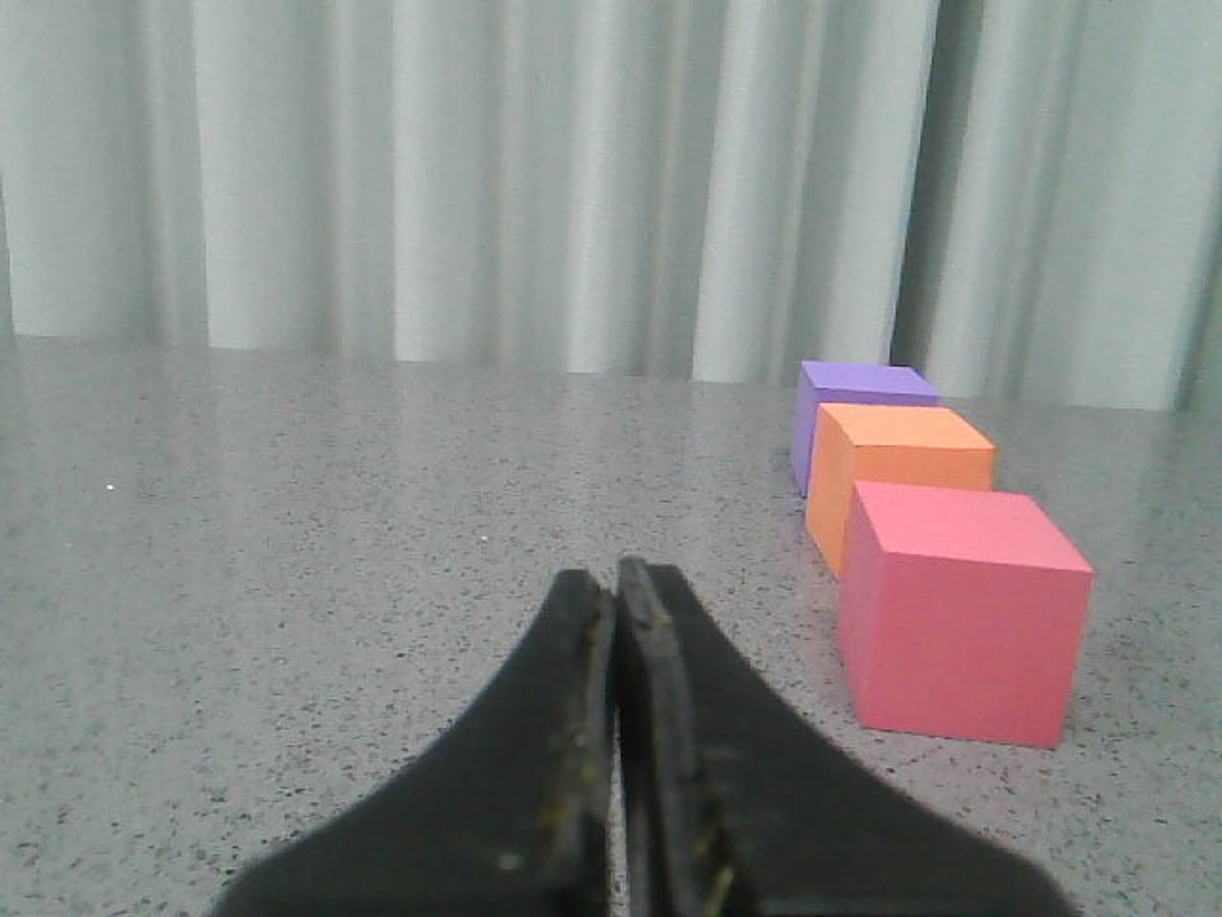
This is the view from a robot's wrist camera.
**Question:** If the image were rotated a full 360 degrees, which side would the orange cube at x=930, y=447 be on, left or right?
**Answer:** right

**Question:** For the orange cube at x=930, y=447 to be deleted by the crop, which half of the frame should be trimmed off, left or right?
**Answer:** right

